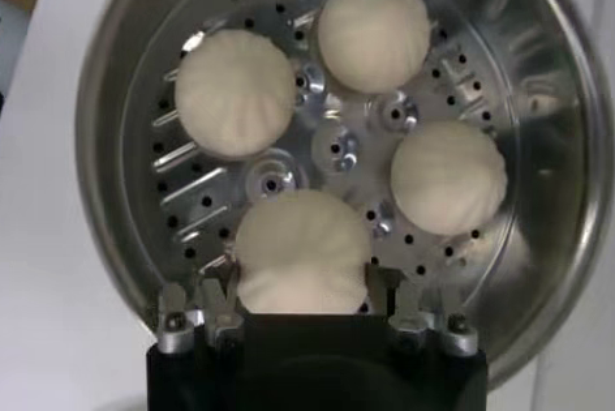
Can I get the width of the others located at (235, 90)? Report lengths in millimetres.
77 millimetres
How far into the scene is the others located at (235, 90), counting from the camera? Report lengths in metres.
0.248 metres
